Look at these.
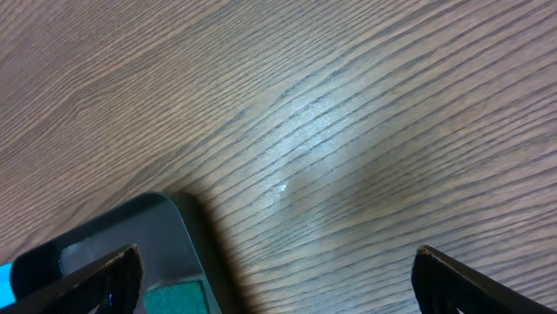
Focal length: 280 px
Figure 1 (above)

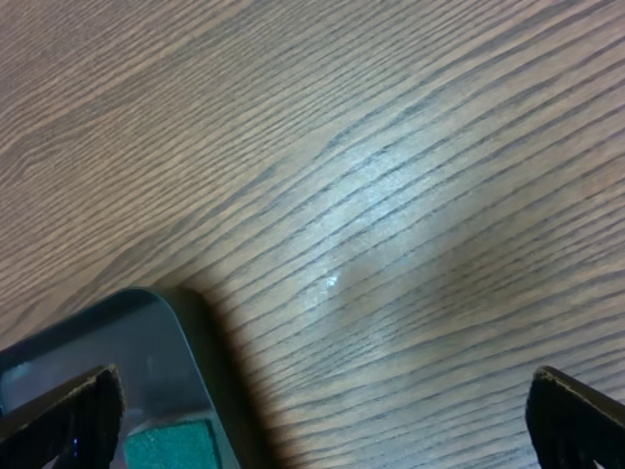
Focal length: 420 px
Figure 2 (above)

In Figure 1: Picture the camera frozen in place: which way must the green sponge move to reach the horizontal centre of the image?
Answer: Right
